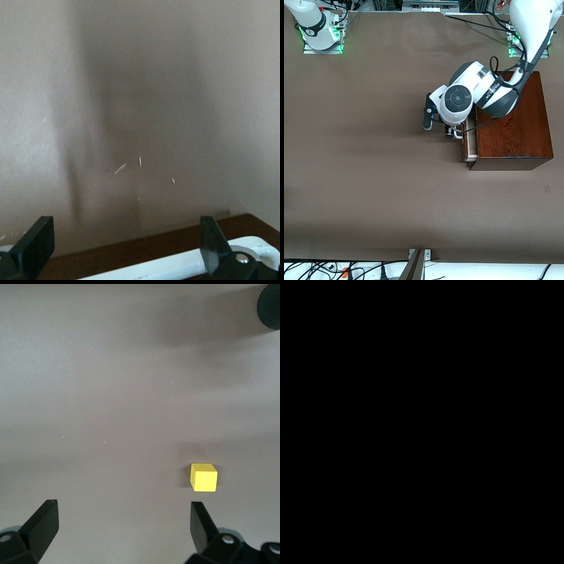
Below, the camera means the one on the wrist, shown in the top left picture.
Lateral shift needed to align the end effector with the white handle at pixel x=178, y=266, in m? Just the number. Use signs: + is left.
-0.038

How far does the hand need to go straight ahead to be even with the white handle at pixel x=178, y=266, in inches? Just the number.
0.8

